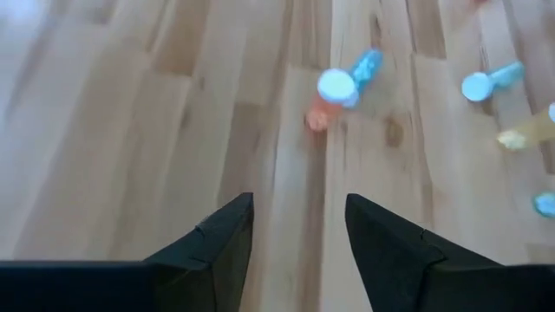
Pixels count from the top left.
need width of the white cap near (x=338, y=91)
Options: 3.0 cm | 10.5 cm | 5.6 cm
3.0 cm
